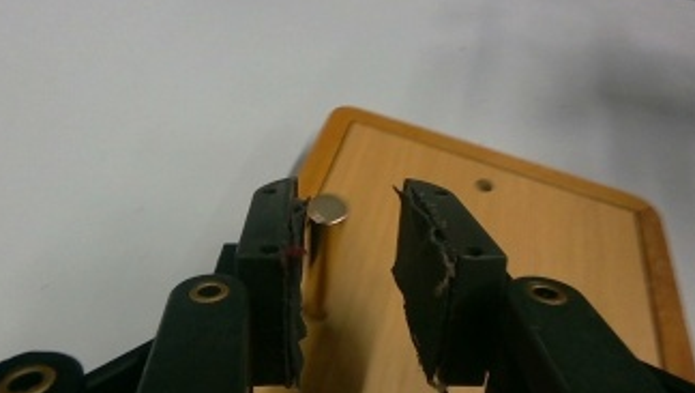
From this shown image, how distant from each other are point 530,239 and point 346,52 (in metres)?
0.138

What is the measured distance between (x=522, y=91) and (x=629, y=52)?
0.094 m

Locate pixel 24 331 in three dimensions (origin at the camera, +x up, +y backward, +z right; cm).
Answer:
(-3.8, -12.2, -9.1)

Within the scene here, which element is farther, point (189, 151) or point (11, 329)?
point (189, 151)

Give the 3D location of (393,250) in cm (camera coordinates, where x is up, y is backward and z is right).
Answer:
(-1.6, -13.7, 1.3)

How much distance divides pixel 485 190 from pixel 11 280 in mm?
152

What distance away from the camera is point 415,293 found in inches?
3.44

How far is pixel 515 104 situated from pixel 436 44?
0.056 meters

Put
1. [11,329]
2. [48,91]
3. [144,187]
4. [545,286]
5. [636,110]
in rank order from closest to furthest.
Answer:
[545,286], [11,329], [144,187], [48,91], [636,110]

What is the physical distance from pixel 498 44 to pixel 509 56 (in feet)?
0.041

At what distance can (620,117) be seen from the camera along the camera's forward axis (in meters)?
0.241

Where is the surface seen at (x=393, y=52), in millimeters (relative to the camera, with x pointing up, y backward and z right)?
(75, -247, 23)

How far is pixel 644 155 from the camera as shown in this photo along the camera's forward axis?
225mm

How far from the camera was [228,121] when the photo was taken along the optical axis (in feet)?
0.628

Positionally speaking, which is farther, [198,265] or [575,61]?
[575,61]

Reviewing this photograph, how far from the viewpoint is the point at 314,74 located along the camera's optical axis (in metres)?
0.223

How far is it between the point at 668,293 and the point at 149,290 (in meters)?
0.155

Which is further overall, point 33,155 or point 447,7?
point 447,7

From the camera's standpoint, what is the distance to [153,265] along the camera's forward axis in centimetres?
14.3

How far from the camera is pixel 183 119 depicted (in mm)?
188

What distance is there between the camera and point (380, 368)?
0.113 metres

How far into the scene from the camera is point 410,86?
0.749 feet

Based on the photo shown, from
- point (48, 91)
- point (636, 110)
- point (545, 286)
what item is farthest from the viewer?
point (636, 110)
